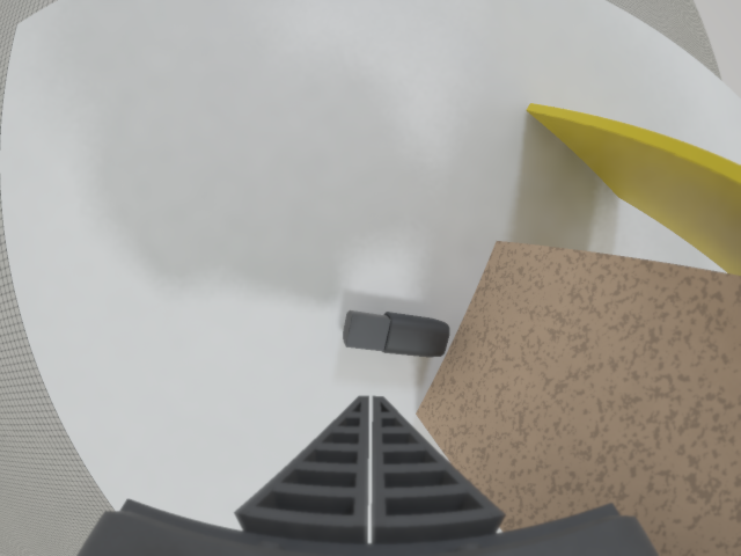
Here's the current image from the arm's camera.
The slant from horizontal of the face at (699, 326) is 90°.
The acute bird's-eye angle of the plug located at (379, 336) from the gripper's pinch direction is 12°.
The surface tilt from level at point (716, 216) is 65°.
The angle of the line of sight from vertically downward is 16°.
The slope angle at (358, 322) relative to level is 1°.
